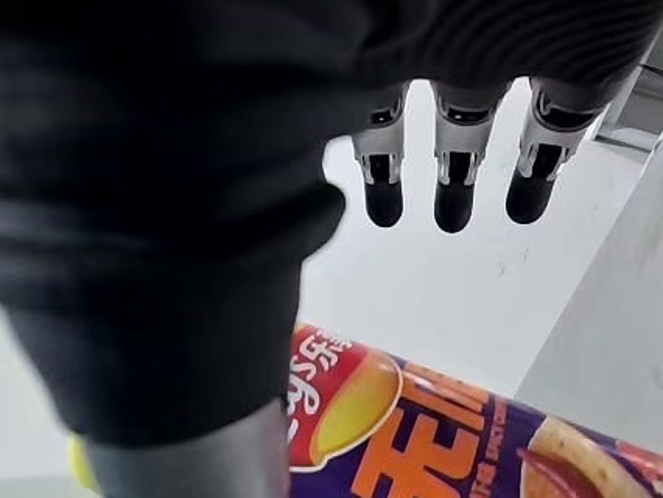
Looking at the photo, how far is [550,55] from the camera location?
0.265ft

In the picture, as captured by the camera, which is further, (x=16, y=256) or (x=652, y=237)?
(x=652, y=237)

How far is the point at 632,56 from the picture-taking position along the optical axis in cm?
8.3

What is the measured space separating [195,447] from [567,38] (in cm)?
8.4

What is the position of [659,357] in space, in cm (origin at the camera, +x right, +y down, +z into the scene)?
(22.2, 7.2, 29.4)

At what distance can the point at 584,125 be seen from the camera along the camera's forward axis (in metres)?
0.12

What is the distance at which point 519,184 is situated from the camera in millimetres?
162

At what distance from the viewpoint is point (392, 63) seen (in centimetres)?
7.0

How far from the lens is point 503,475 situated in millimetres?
112

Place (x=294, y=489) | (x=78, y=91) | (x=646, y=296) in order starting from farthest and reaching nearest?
1. (x=646, y=296)
2. (x=294, y=489)
3. (x=78, y=91)

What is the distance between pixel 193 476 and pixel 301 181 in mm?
43

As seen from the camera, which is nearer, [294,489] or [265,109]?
[265,109]

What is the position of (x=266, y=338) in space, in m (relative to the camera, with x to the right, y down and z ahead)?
(-0.009, 0.012, 0.063)

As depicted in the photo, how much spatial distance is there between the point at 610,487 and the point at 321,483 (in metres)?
0.07

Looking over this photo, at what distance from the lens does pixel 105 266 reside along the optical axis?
0.05 meters

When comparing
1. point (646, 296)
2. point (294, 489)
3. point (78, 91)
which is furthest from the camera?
point (646, 296)

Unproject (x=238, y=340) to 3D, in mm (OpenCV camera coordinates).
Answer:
(-12, 12, 60)

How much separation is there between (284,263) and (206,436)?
0.03 meters

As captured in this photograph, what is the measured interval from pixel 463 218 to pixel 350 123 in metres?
0.14

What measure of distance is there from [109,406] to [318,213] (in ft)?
0.12

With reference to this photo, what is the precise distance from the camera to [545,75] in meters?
0.09

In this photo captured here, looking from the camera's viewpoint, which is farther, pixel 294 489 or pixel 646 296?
pixel 646 296

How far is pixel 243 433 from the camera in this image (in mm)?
65
